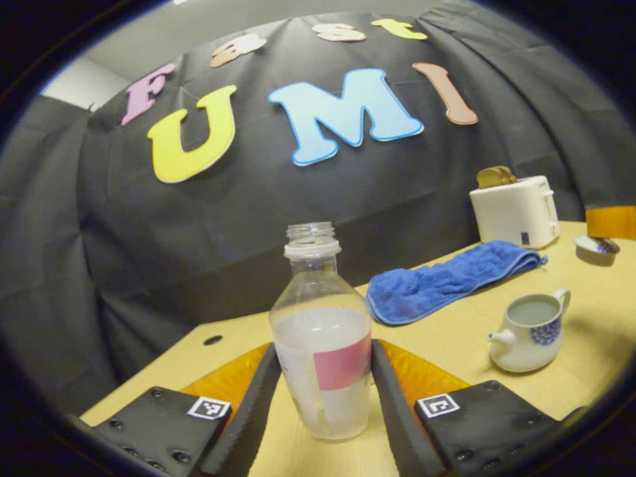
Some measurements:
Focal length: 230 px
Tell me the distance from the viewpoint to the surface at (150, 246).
approximately 53.2cm
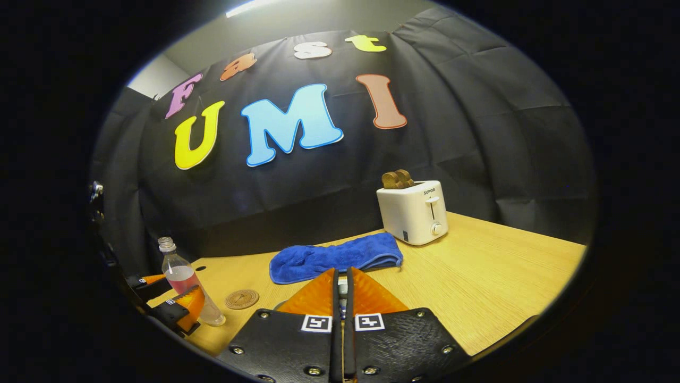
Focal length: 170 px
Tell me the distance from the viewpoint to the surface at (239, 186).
approximately 56.7cm
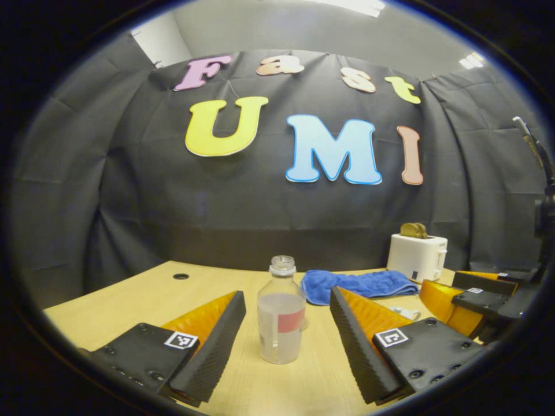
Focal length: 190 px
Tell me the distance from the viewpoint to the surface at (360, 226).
approximately 58.6cm
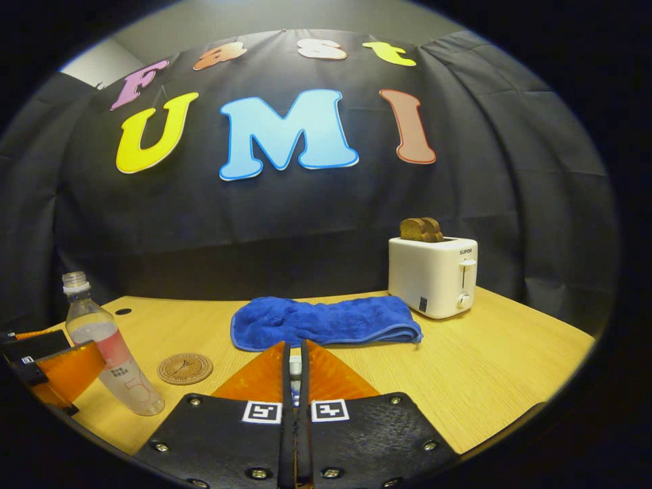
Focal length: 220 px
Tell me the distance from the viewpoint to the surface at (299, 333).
approximately 33.9cm
